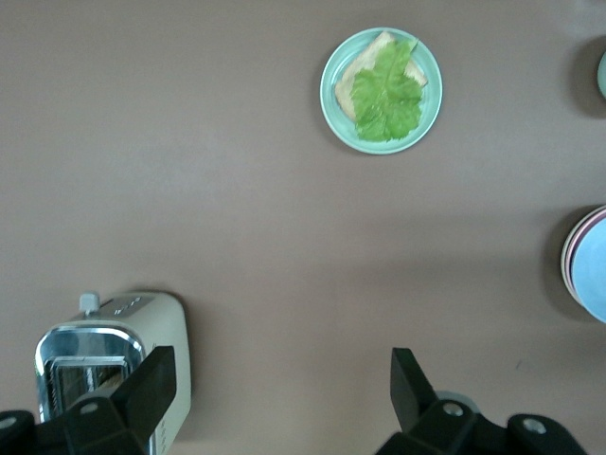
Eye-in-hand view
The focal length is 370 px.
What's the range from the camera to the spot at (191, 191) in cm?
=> 63.7 cm
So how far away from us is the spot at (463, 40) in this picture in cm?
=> 60.7 cm
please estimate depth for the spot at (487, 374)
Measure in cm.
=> 66.8 cm
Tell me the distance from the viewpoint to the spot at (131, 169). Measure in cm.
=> 63.4 cm
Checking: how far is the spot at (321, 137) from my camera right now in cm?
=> 62.5 cm
